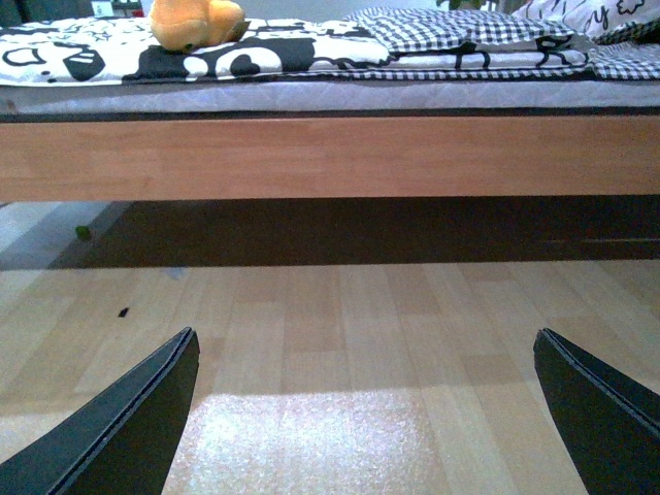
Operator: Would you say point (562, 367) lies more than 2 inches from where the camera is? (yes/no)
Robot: yes
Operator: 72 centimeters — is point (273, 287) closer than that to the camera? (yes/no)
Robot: no
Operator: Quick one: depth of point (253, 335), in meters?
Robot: Depth: 0.883 meters.
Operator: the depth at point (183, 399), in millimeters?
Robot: It's 90 millimeters away.
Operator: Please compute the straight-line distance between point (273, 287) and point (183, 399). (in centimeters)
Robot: Looks like 94.3 centimeters.
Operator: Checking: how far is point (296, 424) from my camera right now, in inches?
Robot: 27.2 inches, roughly.
